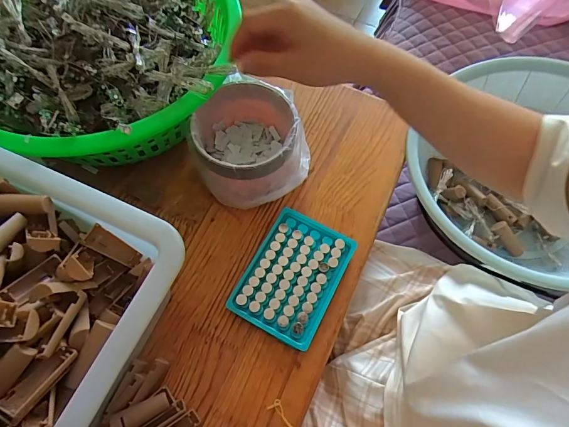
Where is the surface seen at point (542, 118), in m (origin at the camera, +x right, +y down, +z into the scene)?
(0.220, -0.081, 0.311)

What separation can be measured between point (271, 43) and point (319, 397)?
0.364m

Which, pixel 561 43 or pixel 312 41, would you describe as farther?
pixel 561 43

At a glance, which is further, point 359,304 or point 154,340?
point 359,304

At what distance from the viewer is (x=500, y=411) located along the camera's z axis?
0.242m

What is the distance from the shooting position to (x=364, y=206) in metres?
0.447

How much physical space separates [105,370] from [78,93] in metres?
0.278

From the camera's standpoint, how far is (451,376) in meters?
0.289

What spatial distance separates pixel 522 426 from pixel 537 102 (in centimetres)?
48.6

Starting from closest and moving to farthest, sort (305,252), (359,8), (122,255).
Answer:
(122,255) < (305,252) < (359,8)

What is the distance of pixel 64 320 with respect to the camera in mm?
265

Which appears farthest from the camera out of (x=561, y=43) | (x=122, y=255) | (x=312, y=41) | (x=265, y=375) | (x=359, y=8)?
(x=359, y=8)

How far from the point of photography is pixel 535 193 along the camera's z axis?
0.317 meters

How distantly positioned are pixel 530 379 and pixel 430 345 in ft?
0.374

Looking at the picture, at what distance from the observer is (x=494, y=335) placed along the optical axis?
1.104ft

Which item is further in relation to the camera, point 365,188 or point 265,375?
point 365,188

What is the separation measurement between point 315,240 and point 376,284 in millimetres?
94

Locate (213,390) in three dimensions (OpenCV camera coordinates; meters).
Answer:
(-0.069, 0.172, 0.355)

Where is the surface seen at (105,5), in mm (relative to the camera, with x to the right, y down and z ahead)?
(-184, -214, 376)

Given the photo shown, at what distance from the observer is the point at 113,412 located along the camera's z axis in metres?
0.327

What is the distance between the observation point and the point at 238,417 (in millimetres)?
348

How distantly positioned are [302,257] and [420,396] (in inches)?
6.73

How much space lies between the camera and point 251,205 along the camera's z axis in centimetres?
42.2
